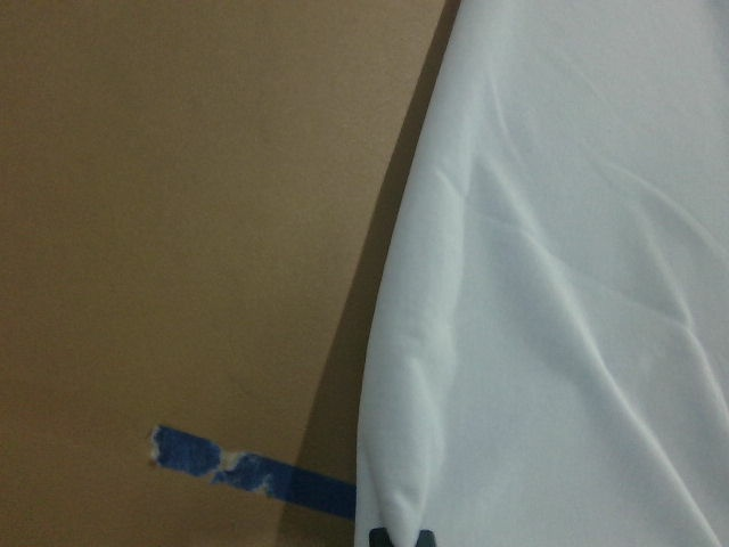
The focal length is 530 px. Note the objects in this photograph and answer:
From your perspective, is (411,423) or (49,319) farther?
(411,423)

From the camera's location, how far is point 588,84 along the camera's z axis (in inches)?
9.35

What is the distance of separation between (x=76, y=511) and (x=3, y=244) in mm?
70

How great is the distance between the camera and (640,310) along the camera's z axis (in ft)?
0.79

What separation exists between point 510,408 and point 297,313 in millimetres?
92

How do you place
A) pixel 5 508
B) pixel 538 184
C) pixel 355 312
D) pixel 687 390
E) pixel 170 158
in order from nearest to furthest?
pixel 5 508 < pixel 170 158 < pixel 355 312 < pixel 538 184 < pixel 687 390

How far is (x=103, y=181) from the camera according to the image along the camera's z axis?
14.4cm

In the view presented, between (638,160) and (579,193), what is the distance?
0.05 metres

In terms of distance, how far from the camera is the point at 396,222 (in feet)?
0.61

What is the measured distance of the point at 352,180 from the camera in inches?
7.04

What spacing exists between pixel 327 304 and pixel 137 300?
0.185 ft

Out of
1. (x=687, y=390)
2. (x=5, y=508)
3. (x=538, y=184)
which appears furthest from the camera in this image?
(x=687, y=390)

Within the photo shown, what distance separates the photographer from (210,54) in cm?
16.0

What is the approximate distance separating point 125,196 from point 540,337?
0.16 metres

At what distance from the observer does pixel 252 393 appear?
15.7 centimetres

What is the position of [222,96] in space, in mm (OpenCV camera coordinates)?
(-43, -55, 161)

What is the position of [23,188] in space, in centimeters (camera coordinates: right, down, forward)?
(-8.7, -2.2, 13.5)

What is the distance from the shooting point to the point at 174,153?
15.3cm

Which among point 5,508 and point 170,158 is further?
point 170,158

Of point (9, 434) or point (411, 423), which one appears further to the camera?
point (411, 423)

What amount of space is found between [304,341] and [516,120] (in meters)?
0.13

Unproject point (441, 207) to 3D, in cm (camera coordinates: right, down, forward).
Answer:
(2.8, -2.5, 19.3)

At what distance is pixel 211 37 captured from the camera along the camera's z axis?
16.1 centimetres
